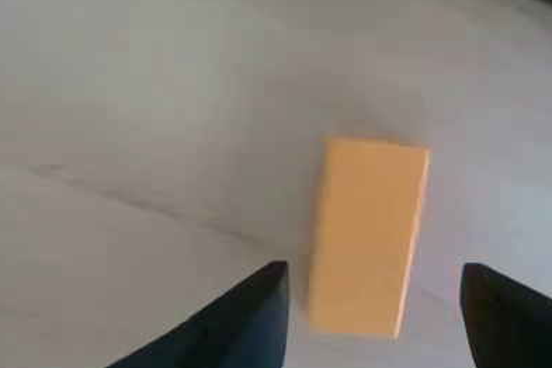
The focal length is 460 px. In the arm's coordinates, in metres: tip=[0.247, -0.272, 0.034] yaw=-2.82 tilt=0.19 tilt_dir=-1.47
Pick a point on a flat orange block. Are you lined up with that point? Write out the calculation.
Flat orange block: at (370, 236)
Spot straight below the gripper: (360, 251)
Offset right in the image ≈ 0.003 m
Offset up in the image ≈ 0.004 m
Image right, in the arm's axes = (cos(yaw), sin(yaw)) = (cos(-2.82), sin(-2.82)) = (-0.949, -0.316)
Image up, in the arm's axes = (-sin(yaw), cos(yaw)) = (0.316, -0.949)
Move = offset right × image right + offset up × image up = 0.003 × (-0.949, -0.316) + 0.004 × (0.316, -0.949) = (-0.002, -0.005) m
Target = tip + move = (0.247, -0.272) + (-0.002, -0.005) = (0.245, -0.277) m
Distance to move = √((-0.002)² + (-0.005)²) = 0.005 m
Lined up (within 0.02 m)? 0.005 < 0.02, so yes
